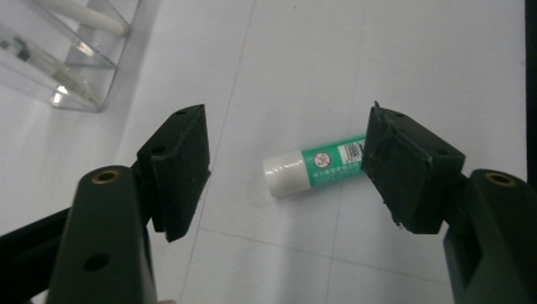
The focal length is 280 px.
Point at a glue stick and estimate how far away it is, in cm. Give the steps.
Pixel: (300, 170)
Edge pixels: (312, 148), (321, 184)
Apparent size = √((321 - 312)² + (184 - 148)²) = 37 px
Real size ≈ 2.2 cm
Distance from the camera = focal length · real size / apparent size = 280 · 2.2 / 37 = 16.6 cm
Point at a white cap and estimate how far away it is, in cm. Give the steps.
Pixel: (284, 167)
Edge pixels: (266, 179), (305, 169)
Apparent size = √((305 - 266)² + (179 - 169)²) = 40 px
Real size ≈ 2.5 cm
Distance from the camera = focal length · real size / apparent size = 280 · 2.5 / 40 = 17.5 cm
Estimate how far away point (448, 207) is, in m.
0.078
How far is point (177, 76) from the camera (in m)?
0.227
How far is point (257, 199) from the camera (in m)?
0.190
